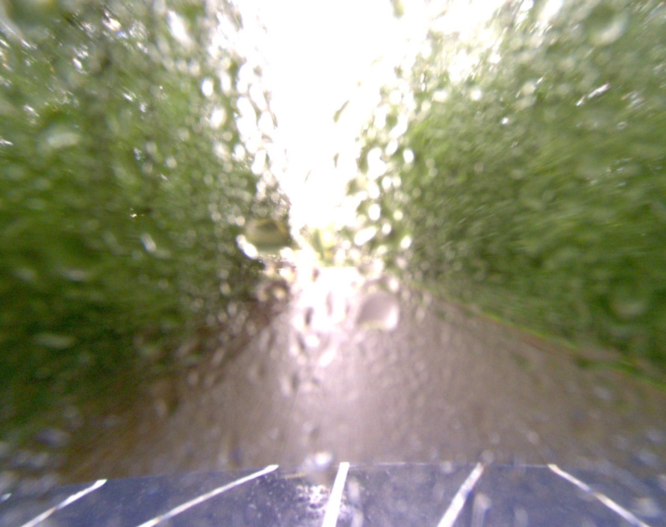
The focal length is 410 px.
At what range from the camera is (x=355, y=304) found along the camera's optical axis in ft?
40.6

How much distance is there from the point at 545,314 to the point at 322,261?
52.9 metres

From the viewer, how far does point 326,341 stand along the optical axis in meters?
7.78

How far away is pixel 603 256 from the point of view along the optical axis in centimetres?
661

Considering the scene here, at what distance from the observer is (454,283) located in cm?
1589

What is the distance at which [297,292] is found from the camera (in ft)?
56.3

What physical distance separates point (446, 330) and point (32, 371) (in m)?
6.80

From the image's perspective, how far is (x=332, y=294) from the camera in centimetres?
1619

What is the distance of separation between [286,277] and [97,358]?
24.1 m

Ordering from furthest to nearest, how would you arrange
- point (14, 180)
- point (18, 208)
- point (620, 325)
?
point (18, 208) > point (14, 180) > point (620, 325)

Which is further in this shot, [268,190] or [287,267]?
[287,267]

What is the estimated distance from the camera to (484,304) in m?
10.9

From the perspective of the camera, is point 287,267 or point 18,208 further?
point 287,267

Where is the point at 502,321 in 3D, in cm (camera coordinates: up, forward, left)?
(-142, 975, -411)

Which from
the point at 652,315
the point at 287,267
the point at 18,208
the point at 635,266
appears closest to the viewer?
the point at 635,266

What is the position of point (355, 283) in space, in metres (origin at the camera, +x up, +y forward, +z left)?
(-1.02, 20.77, -1.18)

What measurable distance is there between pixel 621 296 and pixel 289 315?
7390 mm

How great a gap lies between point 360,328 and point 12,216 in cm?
1292

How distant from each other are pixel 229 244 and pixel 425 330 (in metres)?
4.41

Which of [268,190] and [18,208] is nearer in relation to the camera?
[268,190]

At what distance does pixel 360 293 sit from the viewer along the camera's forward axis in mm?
15400

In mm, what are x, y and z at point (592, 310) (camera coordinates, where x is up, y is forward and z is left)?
(-901, 7587, -4937)

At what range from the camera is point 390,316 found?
10065 millimetres
